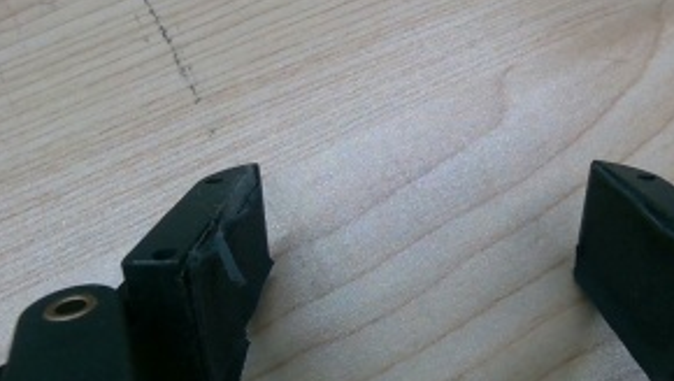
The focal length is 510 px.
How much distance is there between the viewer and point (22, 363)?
0.059m

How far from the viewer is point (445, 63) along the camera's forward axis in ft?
0.424

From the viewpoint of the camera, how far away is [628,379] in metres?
0.089

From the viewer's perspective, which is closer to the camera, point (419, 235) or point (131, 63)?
point (419, 235)

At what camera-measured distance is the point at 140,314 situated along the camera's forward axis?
2.72 inches

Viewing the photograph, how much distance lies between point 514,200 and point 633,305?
0.126 ft

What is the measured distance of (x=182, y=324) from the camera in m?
0.068

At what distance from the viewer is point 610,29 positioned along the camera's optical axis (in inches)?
5.13

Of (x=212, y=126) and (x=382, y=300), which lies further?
(x=212, y=126)

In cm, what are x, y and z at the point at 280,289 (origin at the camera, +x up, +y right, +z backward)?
(-2.0, -1.1, -10.5)

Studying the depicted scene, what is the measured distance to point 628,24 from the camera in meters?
0.131

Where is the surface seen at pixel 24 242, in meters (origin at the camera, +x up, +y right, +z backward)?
(-0.012, -0.067, -0.116)

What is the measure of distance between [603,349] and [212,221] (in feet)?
0.252

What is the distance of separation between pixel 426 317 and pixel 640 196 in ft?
0.150

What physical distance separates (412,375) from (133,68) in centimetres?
10.3

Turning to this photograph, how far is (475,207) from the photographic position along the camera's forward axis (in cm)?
10.9

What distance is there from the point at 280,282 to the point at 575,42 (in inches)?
3.84

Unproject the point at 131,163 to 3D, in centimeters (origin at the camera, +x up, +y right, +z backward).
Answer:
(0.6, -4.7, -12.3)

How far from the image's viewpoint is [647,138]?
11.4 centimetres

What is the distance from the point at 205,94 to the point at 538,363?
0.099 meters

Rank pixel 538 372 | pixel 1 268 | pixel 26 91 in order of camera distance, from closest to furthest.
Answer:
pixel 538 372 < pixel 1 268 < pixel 26 91

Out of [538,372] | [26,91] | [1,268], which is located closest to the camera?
[538,372]
